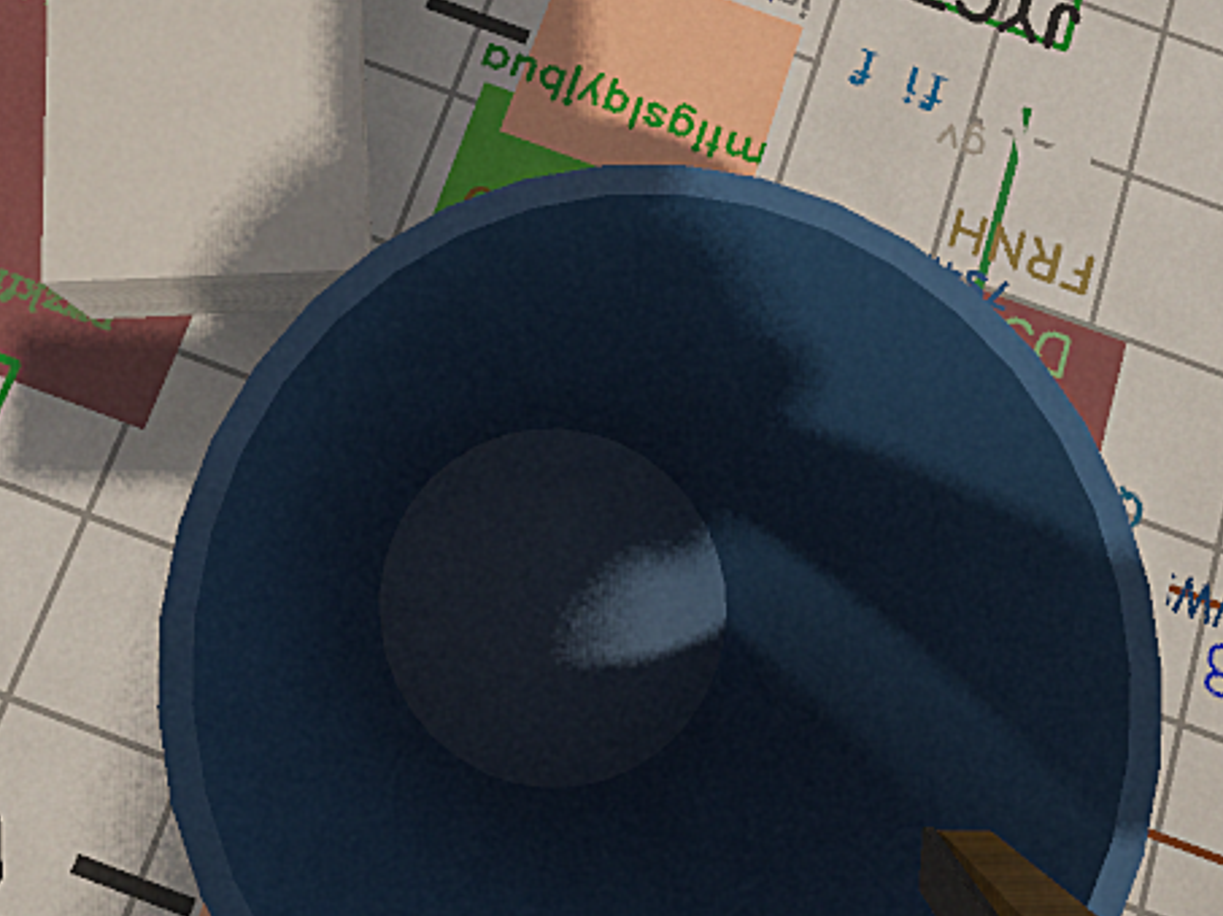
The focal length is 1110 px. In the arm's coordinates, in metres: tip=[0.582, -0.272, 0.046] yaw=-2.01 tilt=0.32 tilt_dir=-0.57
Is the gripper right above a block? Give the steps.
Block: at (203, 68)
Spot straight below the gripper: (438, 699)
Gap right in the picture ≈ -0.040 m
Gap up in the picture ≈ 0.097 m
Picture right, in the arm's axes = (cos(yaw), sin(yaw)) = (cos(-2.01), sin(-2.01)) = (-0.425, -0.905)
Picture up, in the arm's axes = (-sin(yaw), cos(yaw)) = (0.905, -0.425)
Move = gap right × picture right + gap up × picture up = -0.040 × (-0.425, -0.905) + 0.097 × (0.905, -0.425) = (0.105, -0.005) m
New position = tip + move = (0.582, -0.272) + (0.105, -0.005) = (0.687, -0.277) m
Length of the move = √(0.105² + (-0.005)²) = 0.105 m
Lined up (within 0.02 m)? 0.105 ≥ 0.02, so no
